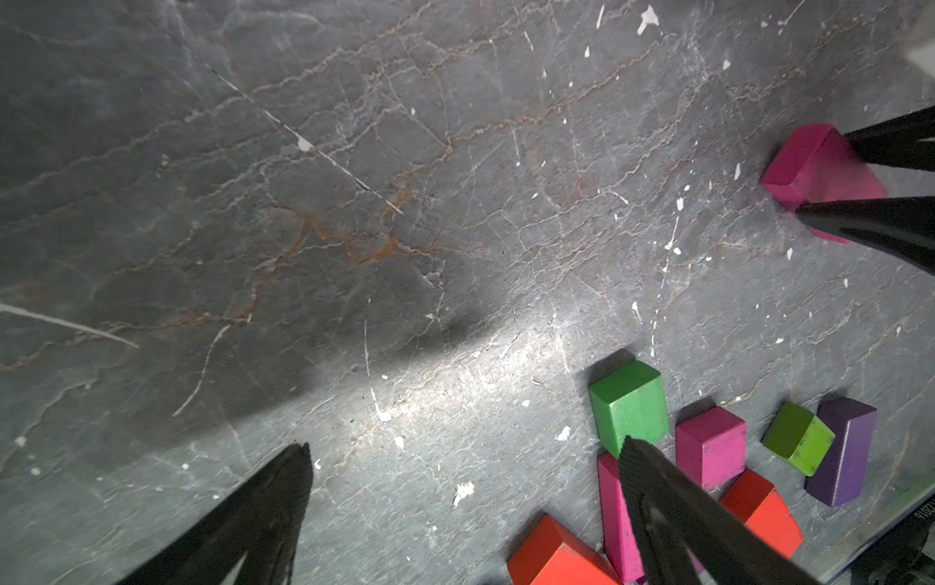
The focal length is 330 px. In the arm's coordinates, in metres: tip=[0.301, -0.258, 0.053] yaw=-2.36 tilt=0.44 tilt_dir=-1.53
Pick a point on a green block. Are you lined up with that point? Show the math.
Green block: at (628, 397)
Spot straight below the gripper: (437, 399)
Offset right in the image: about 0.082 m
Offset up in the image: about -0.004 m
Image right, in the arm's axes = (cos(yaw), sin(yaw)) = (cos(-2.36), sin(-2.36)) = (-0.710, -0.704)
Image up, in the arm's axes = (-sin(yaw), cos(yaw)) = (0.704, -0.710)
Move = offset right * image right + offset up * image up = 0.082 * (-0.710, -0.704) + (-0.004) * (0.704, -0.710) = (-0.061, -0.055) m
Target = tip + move = (0.301, -0.258) + (-0.061, -0.055) = (0.240, -0.313) m
Distance to move = sqrt((-0.061)^2 + (-0.055)^2) = 0.082 m
Lined up (within 0.02 m)? 0.082 >= 0.02, so no
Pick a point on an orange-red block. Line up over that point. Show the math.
Orange-red block: at (553, 559)
Spot straight below the gripper: (437, 399)
Offset right in the image: about 0.049 m
Offset up in the image: about -0.073 m
Image right, in the arm's axes = (cos(yaw), sin(yaw)) = (cos(-2.36), sin(-2.36)) = (-0.710, -0.704)
Image up, in the arm's axes = (-sin(yaw), cos(yaw)) = (0.704, -0.710)
Move = offset right * image right + offset up * image up = 0.049 * (-0.710, -0.704) + (-0.073) * (0.704, -0.710) = (-0.086, 0.017) m
Target = tip + move = (0.301, -0.258) + (-0.086, 0.017) = (0.215, -0.241) m
Distance to move = sqrt((-0.086)^2 + 0.017^2) = 0.088 m
Lined up before moving (within 0.02 m)? 0.088 >= 0.02, so no
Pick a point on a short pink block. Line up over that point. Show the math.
Short pink block: at (709, 435)
Spot straight below the gripper: (437, 399)
Offset right in the image: about 0.138 m
Offset up in the image: about -0.034 m
Image right, in the arm's axes = (cos(yaw), sin(yaw)) = (cos(-2.36), sin(-2.36)) = (-0.710, -0.704)
Image up, in the arm's axes = (-sin(yaw), cos(yaw)) = (0.704, -0.710)
Move = offset right * image right + offset up * image up = 0.138 * (-0.710, -0.704) + (-0.034) * (0.704, -0.710) = (-0.122, -0.073) m
Target = tip + move = (0.301, -0.258) + (-0.122, -0.073) = (0.179, -0.331) m
Distance to move = sqrt((-0.122)^2 + (-0.073)^2) = 0.142 m
Lined up before moving (within 0.02 m)? 0.142 >= 0.02, so no
